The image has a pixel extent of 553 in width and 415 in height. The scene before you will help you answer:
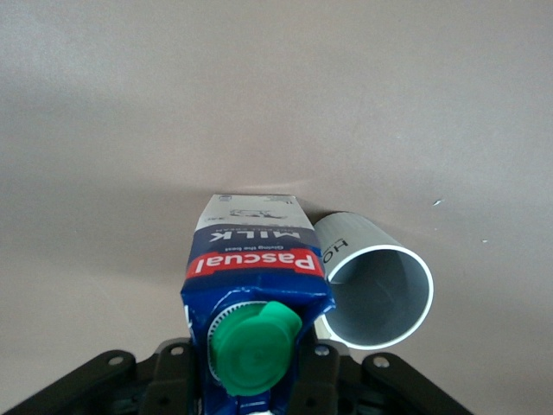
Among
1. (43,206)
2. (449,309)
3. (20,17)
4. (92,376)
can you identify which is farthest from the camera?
(449,309)

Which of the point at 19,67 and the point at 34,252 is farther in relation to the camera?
the point at 34,252

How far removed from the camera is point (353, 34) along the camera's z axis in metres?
0.275

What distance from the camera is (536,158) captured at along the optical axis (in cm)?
31.9

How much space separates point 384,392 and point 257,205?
0.549 feet

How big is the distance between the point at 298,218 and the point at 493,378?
13.63 inches

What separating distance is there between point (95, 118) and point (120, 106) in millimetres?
23

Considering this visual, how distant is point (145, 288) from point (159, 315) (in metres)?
0.031

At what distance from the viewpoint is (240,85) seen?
0.277 metres

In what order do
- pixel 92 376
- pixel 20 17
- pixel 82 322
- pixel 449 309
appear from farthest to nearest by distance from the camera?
pixel 449 309, pixel 82 322, pixel 20 17, pixel 92 376

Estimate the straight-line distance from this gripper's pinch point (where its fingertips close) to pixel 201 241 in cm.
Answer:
5.5

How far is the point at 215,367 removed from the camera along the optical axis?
11.7 cm

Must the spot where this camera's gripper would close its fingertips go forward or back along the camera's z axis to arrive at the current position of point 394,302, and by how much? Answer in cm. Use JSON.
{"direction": "forward", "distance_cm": 10.4}

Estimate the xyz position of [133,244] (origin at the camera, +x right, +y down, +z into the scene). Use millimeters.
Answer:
(-133, 30, 303)

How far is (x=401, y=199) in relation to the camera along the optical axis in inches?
12.47

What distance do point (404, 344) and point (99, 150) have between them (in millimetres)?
357

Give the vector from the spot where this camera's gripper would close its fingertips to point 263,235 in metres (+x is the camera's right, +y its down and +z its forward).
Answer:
(0.002, -0.050, 0.008)

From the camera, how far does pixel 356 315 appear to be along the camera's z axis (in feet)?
0.909

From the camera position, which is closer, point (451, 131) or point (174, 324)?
point (451, 131)

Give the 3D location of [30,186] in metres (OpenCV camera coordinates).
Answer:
(-0.212, -0.021, 0.282)

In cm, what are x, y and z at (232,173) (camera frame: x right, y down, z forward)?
(-4.2, -3.3, 29.5)

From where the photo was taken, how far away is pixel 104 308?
1.040ft

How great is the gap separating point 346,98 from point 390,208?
0.111 m

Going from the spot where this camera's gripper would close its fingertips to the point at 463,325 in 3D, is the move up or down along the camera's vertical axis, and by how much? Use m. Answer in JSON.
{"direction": "down", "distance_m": 0.062}

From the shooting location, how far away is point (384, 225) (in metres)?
0.322

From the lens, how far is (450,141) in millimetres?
307
